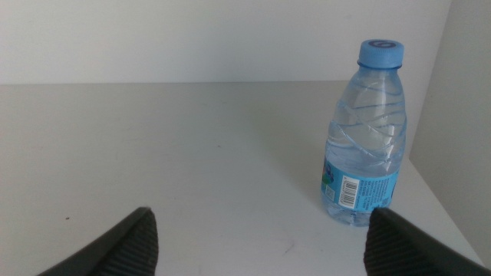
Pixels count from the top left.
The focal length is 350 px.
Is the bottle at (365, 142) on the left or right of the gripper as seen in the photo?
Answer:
right
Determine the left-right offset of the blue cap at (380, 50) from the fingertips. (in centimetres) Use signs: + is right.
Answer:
+8.9
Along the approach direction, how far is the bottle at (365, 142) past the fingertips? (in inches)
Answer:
6.2
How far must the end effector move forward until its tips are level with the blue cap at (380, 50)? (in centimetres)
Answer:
15.3
